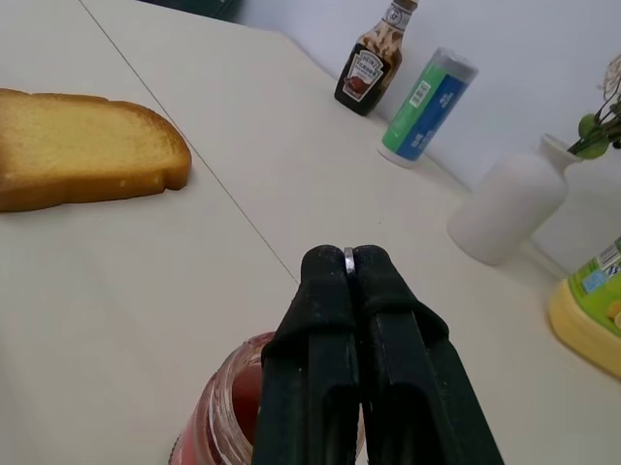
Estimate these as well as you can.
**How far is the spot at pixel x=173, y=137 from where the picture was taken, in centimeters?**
The spot at pixel x=173, y=137 sits about 32.6 centimeters away.

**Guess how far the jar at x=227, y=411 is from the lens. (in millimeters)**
Approximately 116 millimeters.

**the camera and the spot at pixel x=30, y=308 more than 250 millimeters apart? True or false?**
False.

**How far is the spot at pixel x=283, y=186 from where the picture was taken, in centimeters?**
Looks like 37.7 centimeters.

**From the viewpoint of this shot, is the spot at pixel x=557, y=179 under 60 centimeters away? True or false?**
True.

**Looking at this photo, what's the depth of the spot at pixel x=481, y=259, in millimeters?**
Around 428 millimeters.

